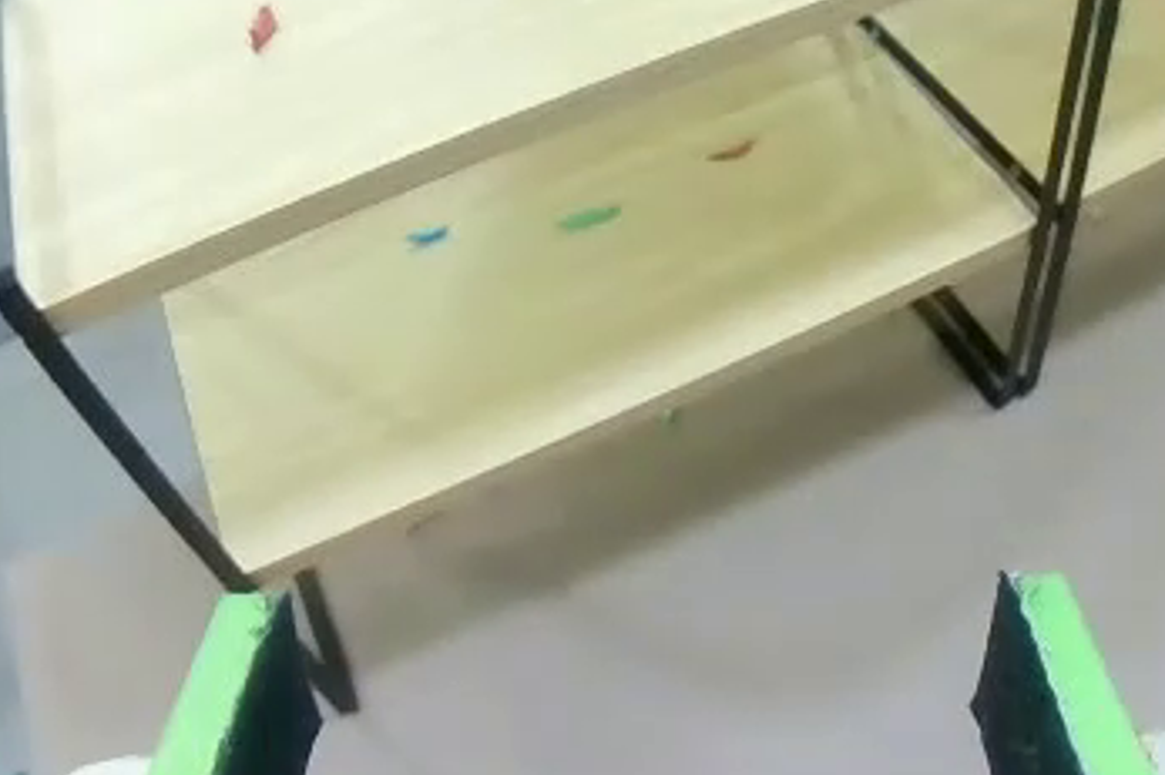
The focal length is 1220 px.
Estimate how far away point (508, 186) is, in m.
0.602
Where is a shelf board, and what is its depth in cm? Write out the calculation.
Position in the image: (370, 374)
Endpoints: (199, 445), (945, 130)
Apparent size = sqrt((945 - 199)^2 + (445 - 130)^2) = 810 px
Physical size ≈ 38.8 cm
Depth = focal length * physical size / apparent size = 1220 * 38.8 / 810 = 58.4 cm
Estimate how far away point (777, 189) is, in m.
0.581
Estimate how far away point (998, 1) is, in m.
0.649
